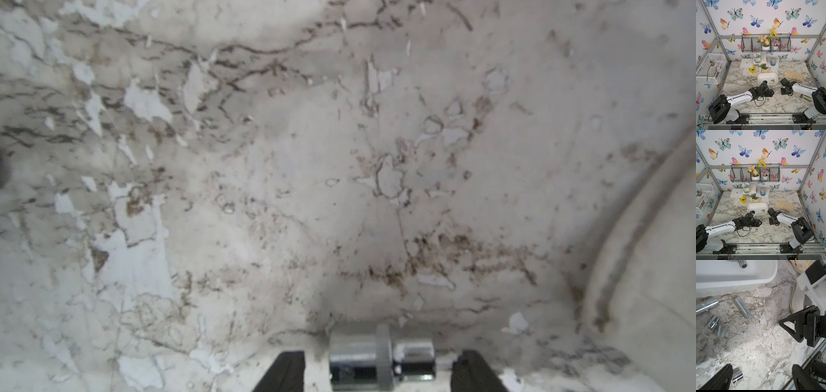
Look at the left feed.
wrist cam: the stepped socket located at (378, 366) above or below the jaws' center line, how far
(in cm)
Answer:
Just 0.4 cm up.
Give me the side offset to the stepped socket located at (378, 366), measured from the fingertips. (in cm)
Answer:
For the stepped socket located at (378, 366): 0.2 cm to the right.
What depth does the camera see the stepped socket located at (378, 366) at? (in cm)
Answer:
Looks like 9.3 cm.
